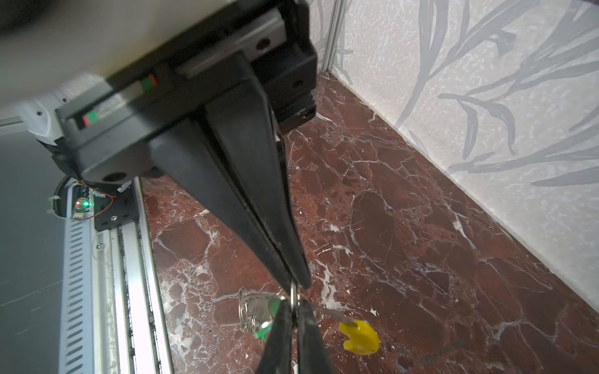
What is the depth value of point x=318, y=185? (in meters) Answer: 0.516 meters
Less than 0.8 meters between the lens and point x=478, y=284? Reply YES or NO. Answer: YES
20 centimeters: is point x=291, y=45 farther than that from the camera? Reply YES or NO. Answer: NO
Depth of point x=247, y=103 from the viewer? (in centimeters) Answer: 7.2 centimeters
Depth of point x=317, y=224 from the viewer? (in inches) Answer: 17.9 inches
